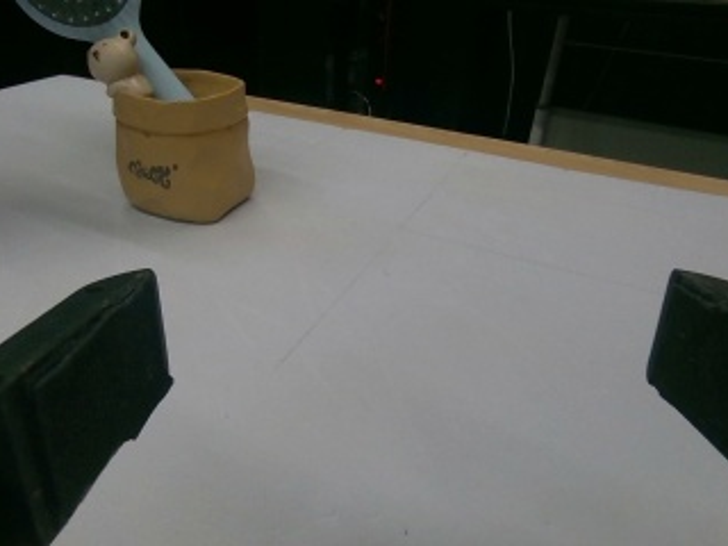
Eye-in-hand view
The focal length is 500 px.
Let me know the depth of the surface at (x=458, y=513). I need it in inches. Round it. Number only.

6

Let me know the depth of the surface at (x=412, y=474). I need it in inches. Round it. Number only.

7

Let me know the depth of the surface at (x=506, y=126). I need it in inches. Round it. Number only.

65

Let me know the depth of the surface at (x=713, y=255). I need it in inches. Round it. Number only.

11

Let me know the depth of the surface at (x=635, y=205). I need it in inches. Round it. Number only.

13

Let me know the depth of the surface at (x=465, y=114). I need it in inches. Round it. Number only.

65

